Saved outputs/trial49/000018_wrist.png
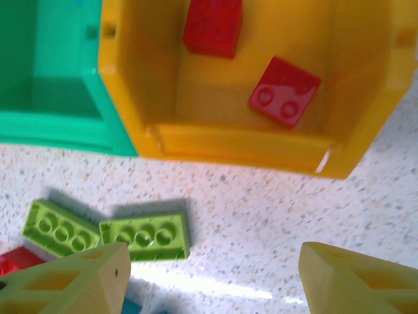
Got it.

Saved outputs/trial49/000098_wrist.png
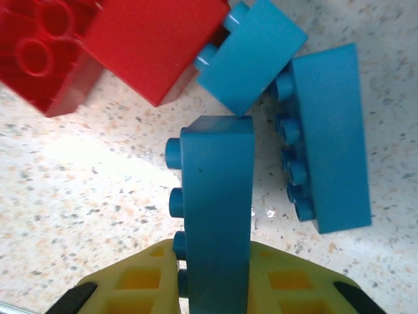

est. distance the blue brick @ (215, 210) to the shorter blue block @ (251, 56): 48 millimetres
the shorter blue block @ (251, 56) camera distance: 79 millimetres
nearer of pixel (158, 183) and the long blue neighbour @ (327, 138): The long blue neighbour @ (327, 138)
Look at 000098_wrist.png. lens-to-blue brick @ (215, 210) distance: 68 millimetres
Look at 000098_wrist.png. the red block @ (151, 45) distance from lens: 80 millimetres
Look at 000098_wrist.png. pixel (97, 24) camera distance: 79 millimetres
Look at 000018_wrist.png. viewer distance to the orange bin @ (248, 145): 135 millimetres
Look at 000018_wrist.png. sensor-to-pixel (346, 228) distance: 167 millimetres
